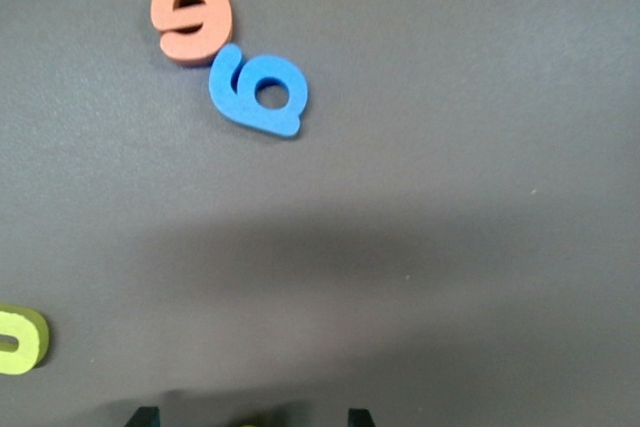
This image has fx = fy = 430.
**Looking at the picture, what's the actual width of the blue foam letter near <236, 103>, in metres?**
Around 0.023 metres, I'd say.

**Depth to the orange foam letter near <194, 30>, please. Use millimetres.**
Estimated at 141 millimetres.

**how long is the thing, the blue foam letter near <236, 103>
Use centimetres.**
It measures roughly 3.3 centimetres.

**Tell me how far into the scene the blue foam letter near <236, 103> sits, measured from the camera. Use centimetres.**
I'd say 14.3 centimetres.

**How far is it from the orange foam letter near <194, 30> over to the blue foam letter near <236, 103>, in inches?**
Around 1.1 inches.

